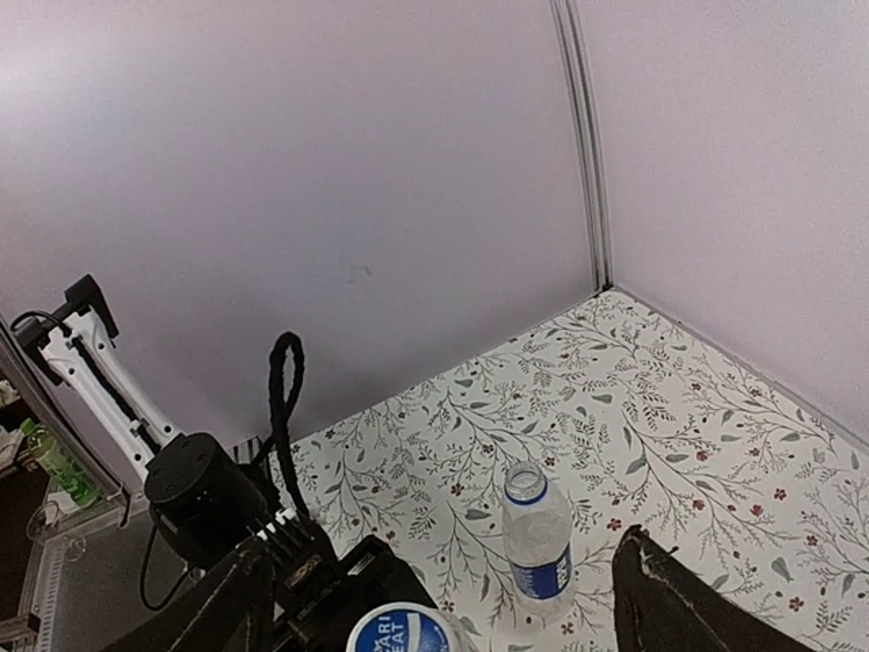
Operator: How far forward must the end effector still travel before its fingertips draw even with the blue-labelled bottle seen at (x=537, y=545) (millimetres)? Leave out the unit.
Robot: 153
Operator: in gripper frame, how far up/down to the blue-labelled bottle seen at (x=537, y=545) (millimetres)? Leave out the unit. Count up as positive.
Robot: -199
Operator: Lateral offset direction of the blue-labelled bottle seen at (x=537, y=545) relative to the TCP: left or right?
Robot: right
